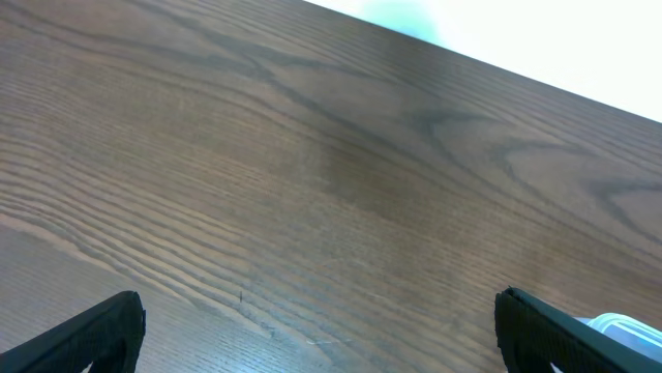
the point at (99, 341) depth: 6.9 centimeters
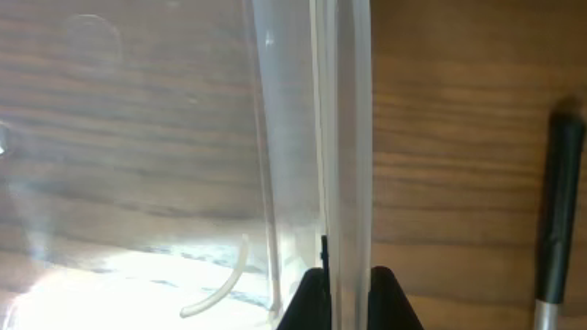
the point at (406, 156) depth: 20.5 centimeters
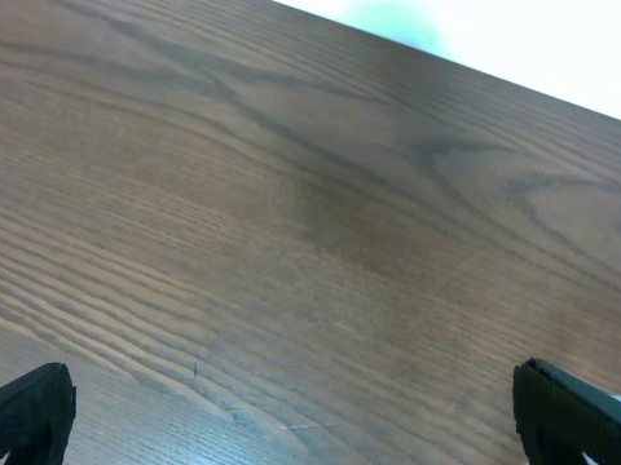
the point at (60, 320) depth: 32.1 centimeters
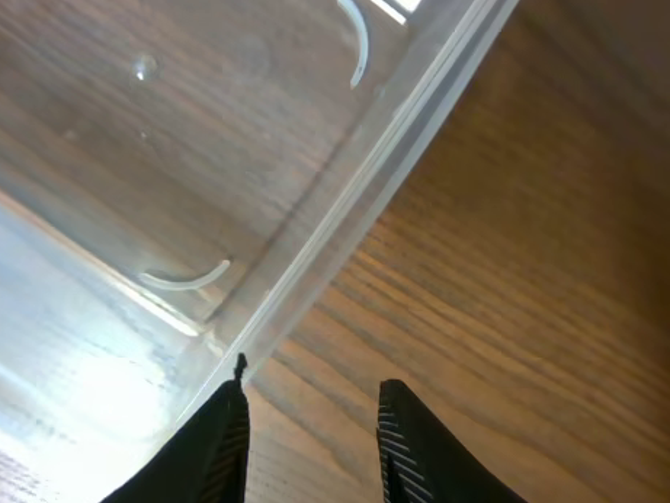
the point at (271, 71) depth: 19.7 centimeters
